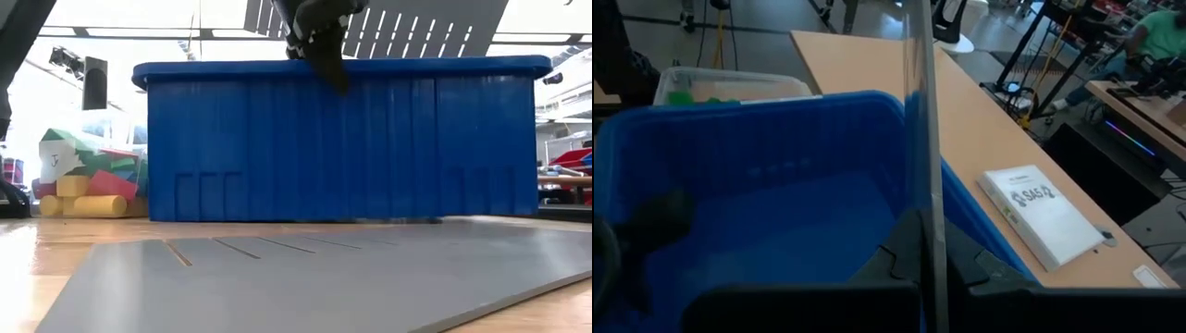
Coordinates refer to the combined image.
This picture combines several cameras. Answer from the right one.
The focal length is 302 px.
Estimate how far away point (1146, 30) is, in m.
2.08
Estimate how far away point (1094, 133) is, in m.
1.67
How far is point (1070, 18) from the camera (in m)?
1.98
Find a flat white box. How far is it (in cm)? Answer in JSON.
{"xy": [1040, 215], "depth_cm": 76.8}
